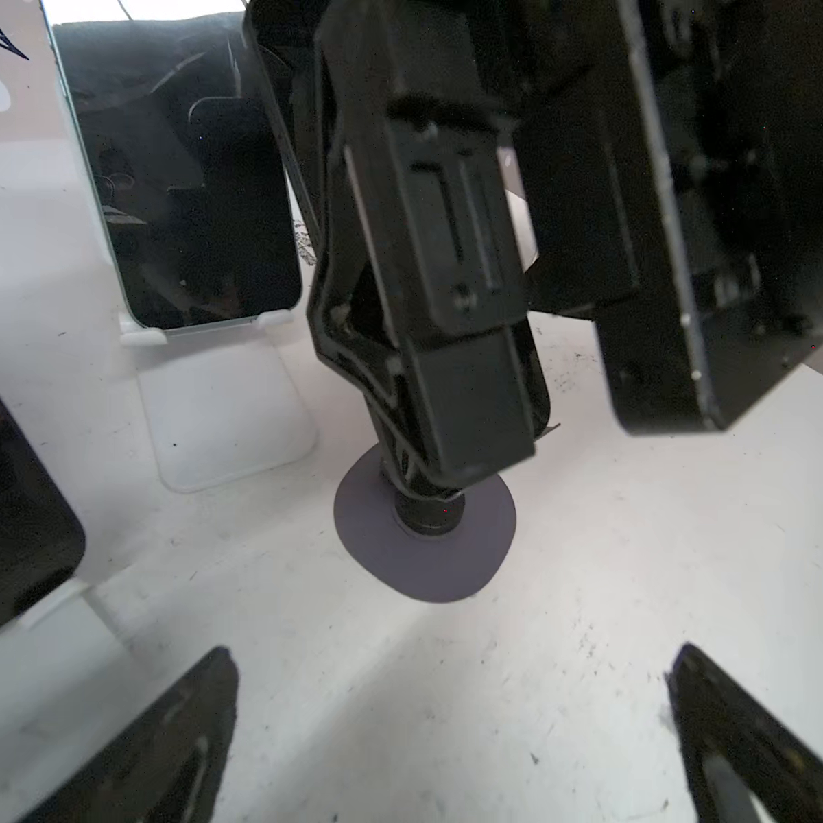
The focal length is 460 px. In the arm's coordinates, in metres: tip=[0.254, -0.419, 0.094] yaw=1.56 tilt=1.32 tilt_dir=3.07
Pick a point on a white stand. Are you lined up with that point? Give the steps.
White stand: pixel (230, 424)
Where the gripper would land if it went straight down: (390, 776)
Error right in the image ≈ -0.088 m
Error up in the image ≈ 0.126 m
Image right, in the arm's axes = (cos(yaw), sin(yaw)) = (cos(1.56), sin(1.56)) = (0.011, 1.000)
Image up, in the arm's axes = (-sin(yaw), cos(yaw)) = (-1.000, 0.011)
Move = error right × image right + error up × image up = -0.088 × (0.011, 1.000) + 0.126 × (-1.000, 0.011) = (-0.127, -0.087) m
New position = tip + move = (0.254, -0.419) + (-0.127, -0.087) = (0.127, -0.506) m
Length of the move = √((-0.127)² + (-0.087)²) = 0.154 m
Lined up (within 0.02 m)? 0.154 ≥ 0.02, so no
